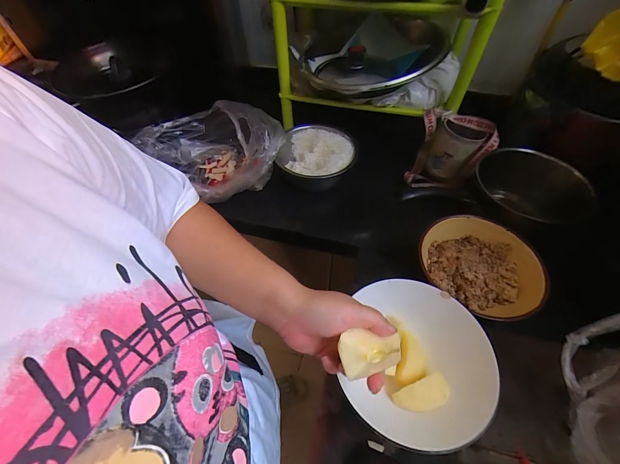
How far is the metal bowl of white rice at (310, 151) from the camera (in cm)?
64.3
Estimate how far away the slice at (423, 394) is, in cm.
34.5
